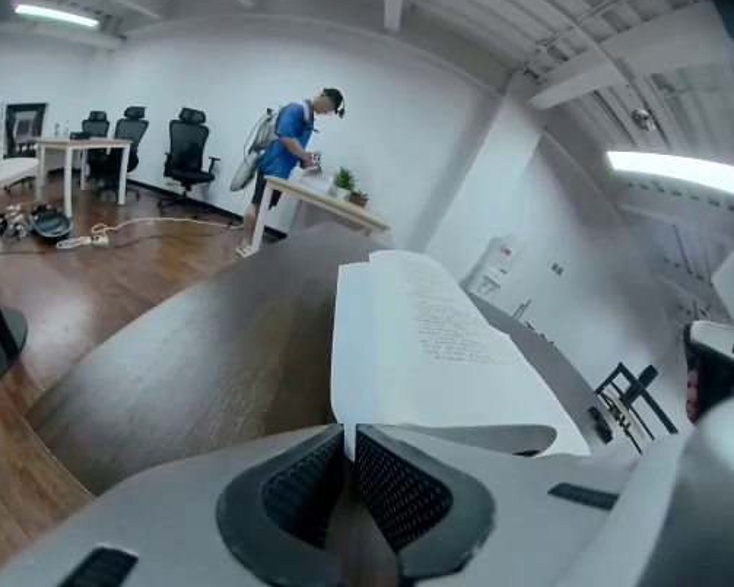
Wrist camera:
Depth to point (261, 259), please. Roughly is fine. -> 0.3 m or so.
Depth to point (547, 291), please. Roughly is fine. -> 2.8 m or so.
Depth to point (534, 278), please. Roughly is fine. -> 2.7 m or so.
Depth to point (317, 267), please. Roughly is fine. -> 0.4 m or so.
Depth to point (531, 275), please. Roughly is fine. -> 2.7 m or so.
